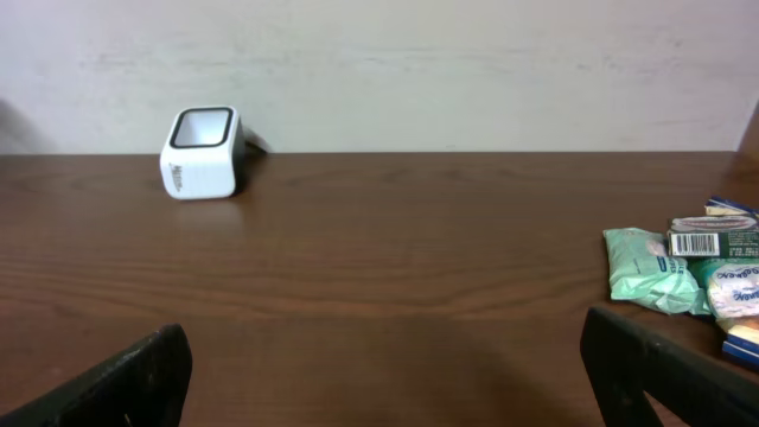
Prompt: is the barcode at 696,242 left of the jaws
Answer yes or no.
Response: No

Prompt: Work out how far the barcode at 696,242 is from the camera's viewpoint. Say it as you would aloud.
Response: Thirty-three centimetres

